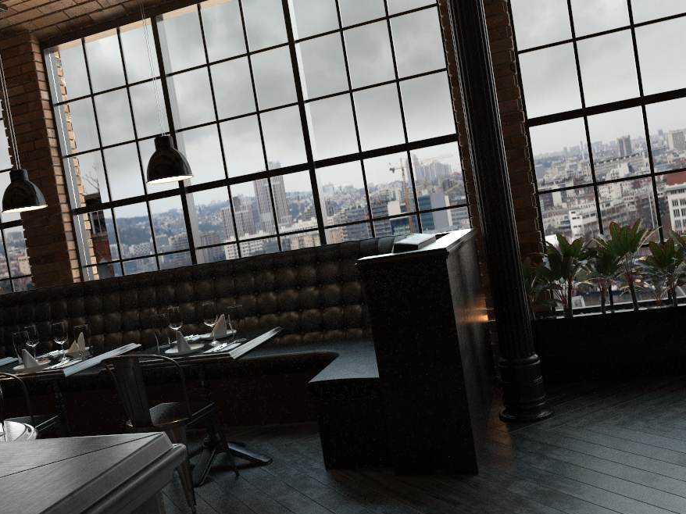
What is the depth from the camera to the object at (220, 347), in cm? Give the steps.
Edges: (203, 352), (239, 345)
Real size across the view ~ 21.1 cm
Size in pixels = sqrt((239 - 203)**2 + (352 - 345)**2) = 37 px
Focal length ~ 690 px
Distance = focal length * real size / size in pixels = 690 * 21.1 / 37 = 393.5 cm
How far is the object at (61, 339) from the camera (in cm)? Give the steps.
Edges: (56, 322), (62, 357)
Real size across the view ~ 23.7 cm
Size in pixels = sqrt((62 - 56)**2 + (357 - 322)**2) = 36 px
Distance = focal length * real size / size in pixels = 690 * 23.7 / 36 = 454.2 cm
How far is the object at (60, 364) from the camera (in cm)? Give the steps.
Edges: (43, 370), (81, 358)
Real size across the view ~ 24.4 cm
Size in pixels = sqrt((81 - 43)**2 + (370 - 358)**2) = 40 px
Distance = focal length * real size / size in pixels = 690 * 24.4 / 40 = 420.9 cm
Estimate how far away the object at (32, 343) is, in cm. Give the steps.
Edges: (30, 324), (35, 357)
Real size across the view ~ 22.6 cm
Size in pixels = sqrt((35 - 30)**2 + (357 - 324)**2) = 33 px
Distance = focal length * real size / size in pixels = 690 * 22.6 / 33 = 472.5 cm
